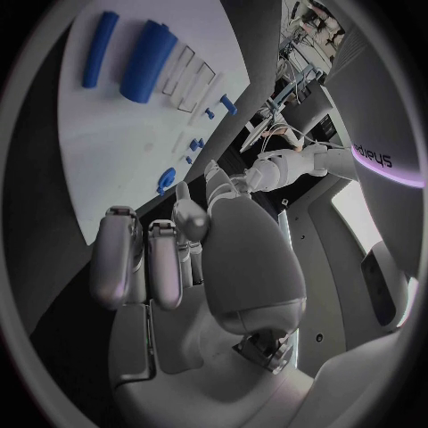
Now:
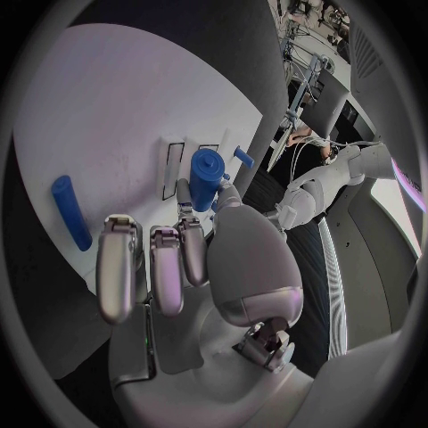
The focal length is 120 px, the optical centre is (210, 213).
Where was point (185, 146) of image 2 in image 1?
[194, 57]
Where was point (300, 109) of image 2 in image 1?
[283, 105]
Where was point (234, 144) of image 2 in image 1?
[224, 89]
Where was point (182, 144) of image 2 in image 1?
[193, 53]
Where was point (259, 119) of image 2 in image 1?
[246, 83]
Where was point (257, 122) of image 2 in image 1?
[244, 85]
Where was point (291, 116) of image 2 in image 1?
[273, 107]
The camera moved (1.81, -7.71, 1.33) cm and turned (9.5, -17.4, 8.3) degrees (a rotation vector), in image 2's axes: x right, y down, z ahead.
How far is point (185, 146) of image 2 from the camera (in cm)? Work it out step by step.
In image 1: (194, 57)
Lens distortion: too large to triangulate
Estimated depth ~ 11.0 cm
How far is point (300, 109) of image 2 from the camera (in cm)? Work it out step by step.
In image 1: (283, 105)
Lens distortion: too large to triangulate
Estimated depth ~ 95.7 cm
